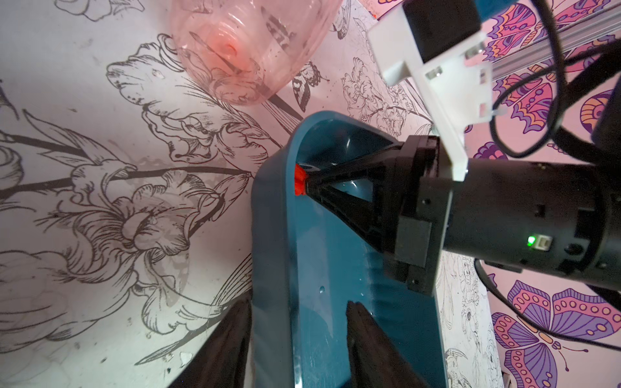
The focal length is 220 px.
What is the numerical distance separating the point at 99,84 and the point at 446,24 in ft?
0.581

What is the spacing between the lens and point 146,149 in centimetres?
12.8

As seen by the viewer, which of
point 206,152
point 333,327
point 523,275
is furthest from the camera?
point 523,275

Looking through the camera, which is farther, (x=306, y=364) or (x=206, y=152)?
(x=306, y=364)

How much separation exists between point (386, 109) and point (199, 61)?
280mm

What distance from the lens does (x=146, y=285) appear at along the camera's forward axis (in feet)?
0.388

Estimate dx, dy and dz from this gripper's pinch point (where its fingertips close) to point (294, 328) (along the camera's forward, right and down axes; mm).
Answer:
(5, -3, 9)

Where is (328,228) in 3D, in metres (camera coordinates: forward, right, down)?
(0.206, 0.026, 0.033)

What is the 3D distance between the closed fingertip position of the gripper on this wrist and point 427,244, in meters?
0.068

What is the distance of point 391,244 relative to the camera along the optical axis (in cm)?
12.7

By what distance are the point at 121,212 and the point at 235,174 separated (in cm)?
6.9

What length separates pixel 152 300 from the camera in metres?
0.119

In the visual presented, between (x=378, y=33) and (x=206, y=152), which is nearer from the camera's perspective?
(x=378, y=33)

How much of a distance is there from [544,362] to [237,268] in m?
0.778

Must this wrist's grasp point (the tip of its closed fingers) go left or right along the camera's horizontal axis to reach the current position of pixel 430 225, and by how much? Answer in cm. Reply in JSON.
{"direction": "right", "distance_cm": 6.2}

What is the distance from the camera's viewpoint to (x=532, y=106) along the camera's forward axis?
0.522 metres

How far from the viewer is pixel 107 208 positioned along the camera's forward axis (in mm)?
113

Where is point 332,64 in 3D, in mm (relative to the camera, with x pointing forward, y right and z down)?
(264, 39, -144)

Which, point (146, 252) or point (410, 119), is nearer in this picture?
point (146, 252)

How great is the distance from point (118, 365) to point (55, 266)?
0.176 ft

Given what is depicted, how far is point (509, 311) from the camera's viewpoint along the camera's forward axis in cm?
55.0

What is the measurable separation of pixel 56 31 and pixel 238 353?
0.553 feet

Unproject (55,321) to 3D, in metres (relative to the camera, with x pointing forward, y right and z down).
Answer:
(0.096, -0.109, 0.055)

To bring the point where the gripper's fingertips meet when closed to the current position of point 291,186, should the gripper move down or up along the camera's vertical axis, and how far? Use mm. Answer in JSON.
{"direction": "up", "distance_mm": 53}

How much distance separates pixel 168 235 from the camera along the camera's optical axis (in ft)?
0.421

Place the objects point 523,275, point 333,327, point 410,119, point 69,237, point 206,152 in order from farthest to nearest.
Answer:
1. point 523,275
2. point 410,119
3. point 333,327
4. point 206,152
5. point 69,237

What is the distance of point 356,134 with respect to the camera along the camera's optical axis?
0.542ft
